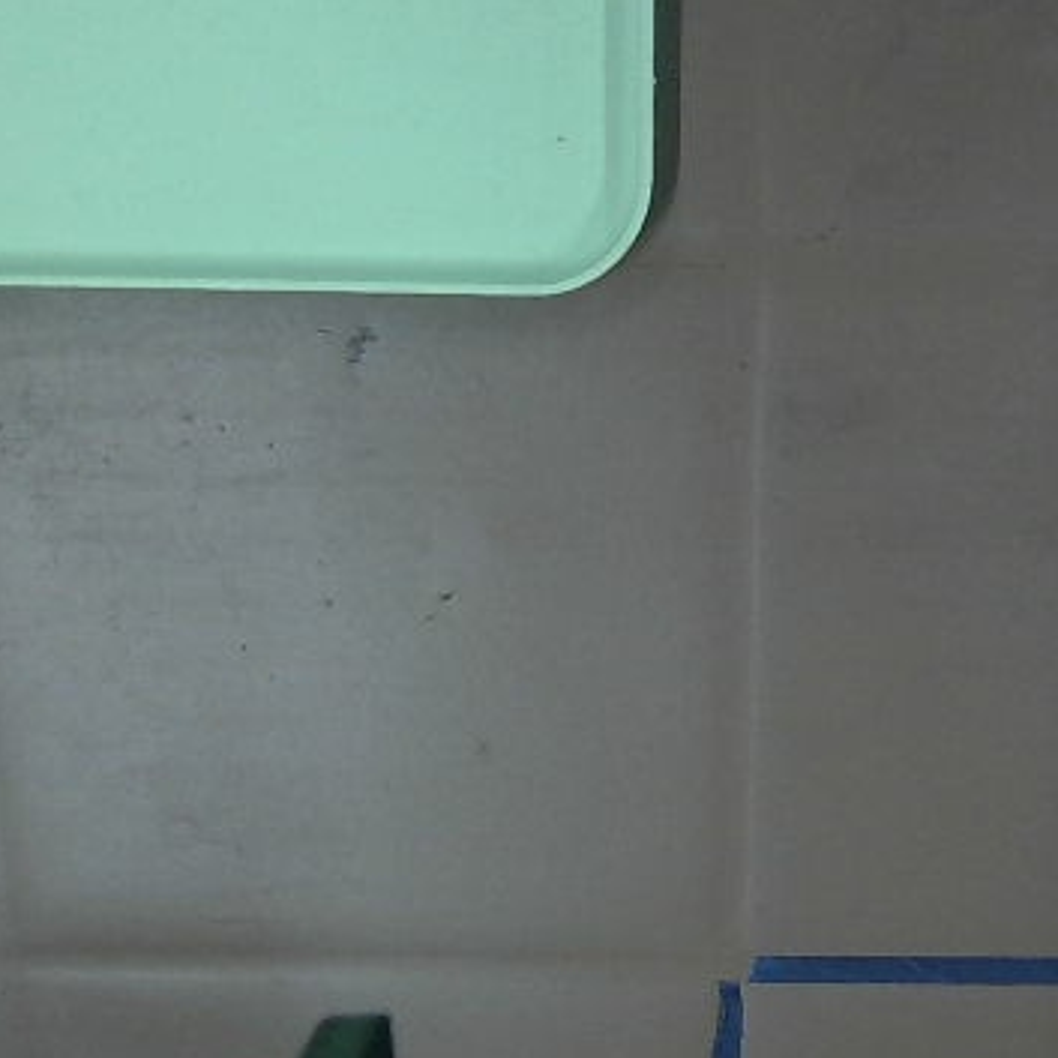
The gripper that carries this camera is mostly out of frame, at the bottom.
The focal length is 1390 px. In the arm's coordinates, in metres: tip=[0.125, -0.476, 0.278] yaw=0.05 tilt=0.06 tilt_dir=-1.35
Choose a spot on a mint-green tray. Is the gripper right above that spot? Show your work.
Mint-green tray: at (58, 52)
Where the gripper would land: (743, 586)
Error right in the image ≈ -0.192 m
Error up in the image ≈ 0.163 m
Image right, in the arm's axes = (cos(yaw), sin(yaw)) = (cos(0.05), sin(0.05)) = (0.999, 0.050)
Image up, in the arm's axes = (-sin(yaw), cos(yaw)) = (-0.050, 0.999)
Move = error right * image right + error up * image up = -0.192 * (0.999, 0.050) + 0.163 * (-0.050, 0.999) = (-0.200, 0.153) m
Goal = tip + move = (0.125, -0.476) + (-0.200, 0.153) = (-0.075, -0.323) m
Distance to move = sqrt((-0.200)^2 + 0.153^2) = 0.252 m
Lined up (within 0.02 m)? 0.252 >= 0.02, so no
